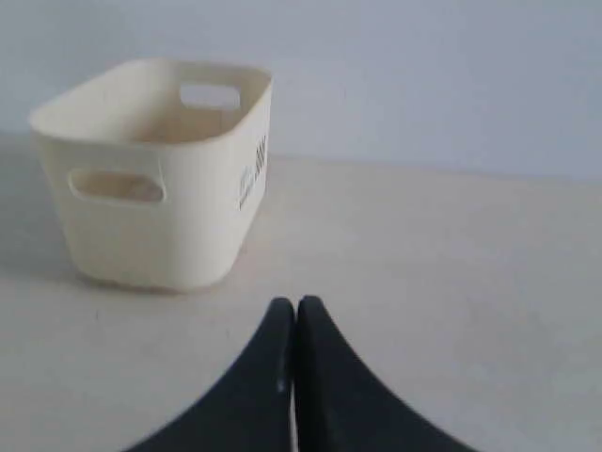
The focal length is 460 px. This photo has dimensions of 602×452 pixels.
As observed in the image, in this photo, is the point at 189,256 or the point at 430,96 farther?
the point at 430,96

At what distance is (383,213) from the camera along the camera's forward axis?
1.835 ft

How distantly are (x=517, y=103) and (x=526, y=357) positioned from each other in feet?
1.179

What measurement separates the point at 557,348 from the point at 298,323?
35.8 cm

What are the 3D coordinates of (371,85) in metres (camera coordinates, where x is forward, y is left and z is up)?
(0.617, -0.095, 0.161)

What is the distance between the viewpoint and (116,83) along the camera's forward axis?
1.634ft

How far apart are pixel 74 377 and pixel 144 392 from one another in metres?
0.054

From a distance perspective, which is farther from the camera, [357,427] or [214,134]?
[214,134]

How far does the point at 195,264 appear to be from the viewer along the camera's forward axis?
0.405 m

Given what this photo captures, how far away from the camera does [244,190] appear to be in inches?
17.55

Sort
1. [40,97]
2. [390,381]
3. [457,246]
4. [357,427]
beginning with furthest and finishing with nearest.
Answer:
[40,97] > [457,246] > [390,381] > [357,427]

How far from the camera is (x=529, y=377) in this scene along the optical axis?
13.81 inches

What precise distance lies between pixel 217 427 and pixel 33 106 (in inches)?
30.12

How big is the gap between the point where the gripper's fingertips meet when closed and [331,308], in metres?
0.293

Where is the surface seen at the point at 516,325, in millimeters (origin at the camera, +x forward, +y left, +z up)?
(399, -185, -101)

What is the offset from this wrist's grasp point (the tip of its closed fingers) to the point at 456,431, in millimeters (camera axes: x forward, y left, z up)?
(187, -104, -116)

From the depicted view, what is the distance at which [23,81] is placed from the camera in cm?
68.2

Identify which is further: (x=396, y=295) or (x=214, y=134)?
(x=214, y=134)

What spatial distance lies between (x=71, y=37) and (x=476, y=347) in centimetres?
62.8

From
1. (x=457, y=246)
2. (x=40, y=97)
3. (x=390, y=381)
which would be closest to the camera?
(x=390, y=381)

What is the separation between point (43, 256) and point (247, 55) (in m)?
0.349

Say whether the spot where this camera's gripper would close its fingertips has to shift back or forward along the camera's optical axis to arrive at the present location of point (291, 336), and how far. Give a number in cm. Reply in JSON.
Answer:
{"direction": "back", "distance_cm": 2.6}

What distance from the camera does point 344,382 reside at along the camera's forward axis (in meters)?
0.078

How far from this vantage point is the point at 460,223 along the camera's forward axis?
1.788 ft

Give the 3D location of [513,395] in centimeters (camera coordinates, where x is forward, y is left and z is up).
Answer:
(33.6, -15.3, -13.5)

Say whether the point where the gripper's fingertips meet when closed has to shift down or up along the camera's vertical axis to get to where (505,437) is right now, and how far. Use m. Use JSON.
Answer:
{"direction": "down", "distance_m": 0.118}

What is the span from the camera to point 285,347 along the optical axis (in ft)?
0.296
